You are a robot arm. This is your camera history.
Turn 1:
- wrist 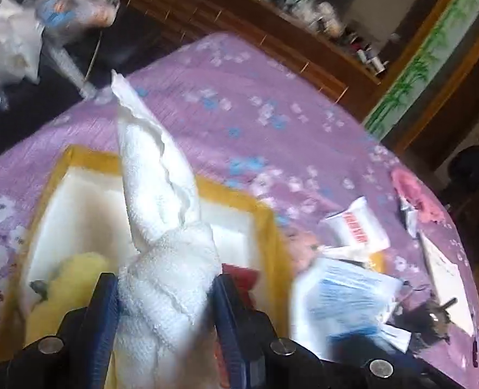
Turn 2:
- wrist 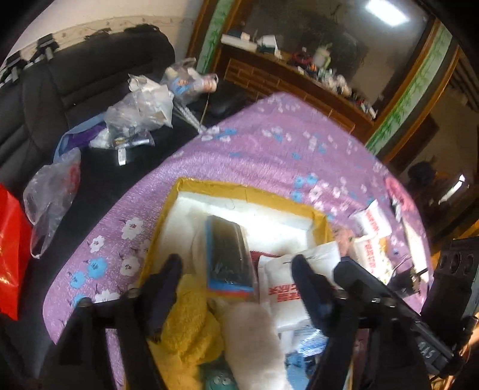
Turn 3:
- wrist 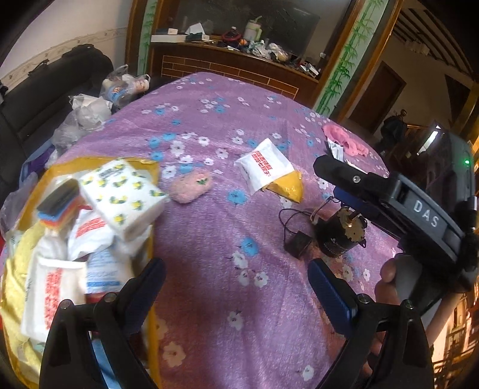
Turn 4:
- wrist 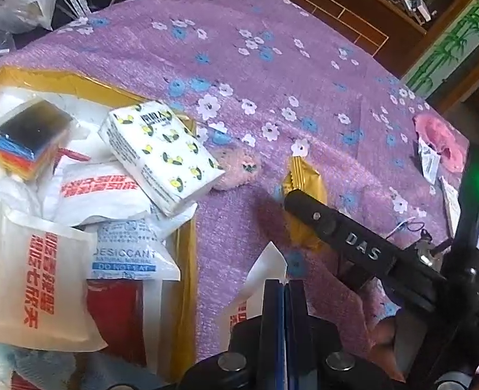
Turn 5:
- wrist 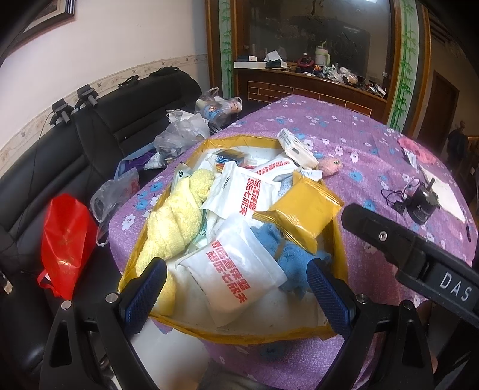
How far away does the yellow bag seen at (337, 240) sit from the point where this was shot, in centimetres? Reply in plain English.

Around 15.6 centimeters.

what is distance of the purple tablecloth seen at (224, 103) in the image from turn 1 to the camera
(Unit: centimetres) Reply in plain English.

Its depth is about 48.7 centimeters.

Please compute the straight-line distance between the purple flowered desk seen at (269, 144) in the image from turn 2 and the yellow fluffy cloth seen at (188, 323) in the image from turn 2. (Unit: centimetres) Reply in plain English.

32.0 centimeters

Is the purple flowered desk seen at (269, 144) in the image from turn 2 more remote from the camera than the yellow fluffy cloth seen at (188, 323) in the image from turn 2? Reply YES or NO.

YES

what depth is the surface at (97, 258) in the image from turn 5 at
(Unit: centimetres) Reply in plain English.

The depth is 51.2 centimeters.

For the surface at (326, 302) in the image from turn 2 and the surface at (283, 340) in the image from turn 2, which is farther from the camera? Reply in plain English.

The surface at (283, 340) in the image from turn 2 lies farther out.

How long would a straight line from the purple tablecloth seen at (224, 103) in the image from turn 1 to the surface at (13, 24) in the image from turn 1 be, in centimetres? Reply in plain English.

Looks like 70.1 centimeters.

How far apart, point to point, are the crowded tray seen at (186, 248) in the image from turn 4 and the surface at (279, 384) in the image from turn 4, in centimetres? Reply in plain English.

~15.8 centimeters

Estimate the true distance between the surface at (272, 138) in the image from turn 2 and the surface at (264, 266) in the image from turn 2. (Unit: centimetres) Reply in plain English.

I get 27.5 centimeters.

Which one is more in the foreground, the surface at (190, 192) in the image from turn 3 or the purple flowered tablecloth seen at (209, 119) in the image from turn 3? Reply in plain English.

The surface at (190, 192) in the image from turn 3, it seems.

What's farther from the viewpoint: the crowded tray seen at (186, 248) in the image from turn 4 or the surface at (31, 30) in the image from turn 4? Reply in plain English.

The surface at (31, 30) in the image from turn 4 lies farther out.

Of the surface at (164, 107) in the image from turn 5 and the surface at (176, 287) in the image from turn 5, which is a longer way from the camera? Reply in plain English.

The surface at (164, 107) in the image from turn 5 is further.

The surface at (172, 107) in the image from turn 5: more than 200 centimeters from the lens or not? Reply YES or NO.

NO

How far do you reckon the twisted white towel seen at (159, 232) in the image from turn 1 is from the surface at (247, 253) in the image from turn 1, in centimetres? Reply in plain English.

They're about 18.7 centimeters apart.

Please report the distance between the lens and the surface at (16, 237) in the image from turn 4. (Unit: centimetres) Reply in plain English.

Approximately 15.7 centimeters.

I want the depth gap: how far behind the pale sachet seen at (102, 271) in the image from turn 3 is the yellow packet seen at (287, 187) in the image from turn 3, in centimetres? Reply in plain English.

About 17.3 centimeters further away.

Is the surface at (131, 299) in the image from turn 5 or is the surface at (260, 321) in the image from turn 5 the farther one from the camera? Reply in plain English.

That would be the surface at (260, 321) in the image from turn 5.

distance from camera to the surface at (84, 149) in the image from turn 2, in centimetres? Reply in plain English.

Estimated at 54.3 centimeters.

